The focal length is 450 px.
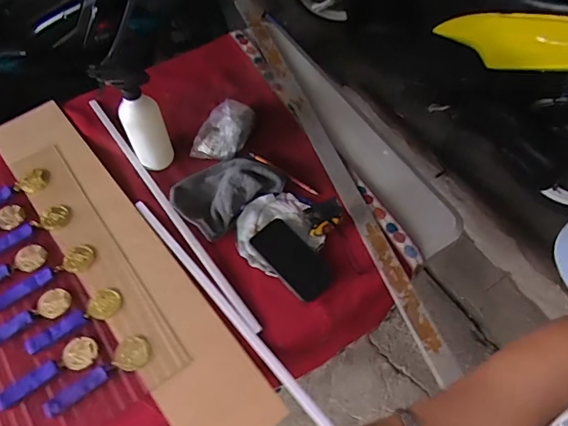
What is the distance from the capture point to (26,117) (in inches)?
37.22

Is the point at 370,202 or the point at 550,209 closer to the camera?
the point at 370,202

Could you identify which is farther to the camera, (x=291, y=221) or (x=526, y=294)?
(x=526, y=294)

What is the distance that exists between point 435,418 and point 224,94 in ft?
2.636

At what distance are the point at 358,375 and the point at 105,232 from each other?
0.915m

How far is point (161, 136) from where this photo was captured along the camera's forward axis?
0.829 m

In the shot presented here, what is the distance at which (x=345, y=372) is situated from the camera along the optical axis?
54.12 inches

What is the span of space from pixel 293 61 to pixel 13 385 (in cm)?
81.7

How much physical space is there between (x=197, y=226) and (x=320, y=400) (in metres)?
0.797

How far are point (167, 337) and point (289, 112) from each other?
511 mm

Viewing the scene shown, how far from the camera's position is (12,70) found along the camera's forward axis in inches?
54.51

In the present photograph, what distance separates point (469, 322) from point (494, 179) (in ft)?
1.561

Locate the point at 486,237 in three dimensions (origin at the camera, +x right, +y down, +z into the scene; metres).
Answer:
(0.727, 0.087, 1.616)

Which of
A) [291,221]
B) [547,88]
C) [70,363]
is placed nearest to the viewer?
[70,363]

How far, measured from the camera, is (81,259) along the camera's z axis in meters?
0.770

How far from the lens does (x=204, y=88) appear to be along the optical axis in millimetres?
1006

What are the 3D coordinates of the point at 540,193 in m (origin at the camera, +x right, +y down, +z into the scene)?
(0.846, -0.063, 1.483)

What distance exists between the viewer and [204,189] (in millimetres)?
860

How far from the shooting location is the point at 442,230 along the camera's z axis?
2.734 feet

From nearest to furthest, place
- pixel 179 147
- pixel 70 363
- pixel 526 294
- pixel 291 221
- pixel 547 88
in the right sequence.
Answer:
pixel 70 363
pixel 291 221
pixel 179 147
pixel 547 88
pixel 526 294

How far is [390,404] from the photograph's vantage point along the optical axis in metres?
1.340

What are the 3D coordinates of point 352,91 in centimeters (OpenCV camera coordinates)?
(30.7, -54.4, 202.0)

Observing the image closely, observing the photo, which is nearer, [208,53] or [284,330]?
[284,330]
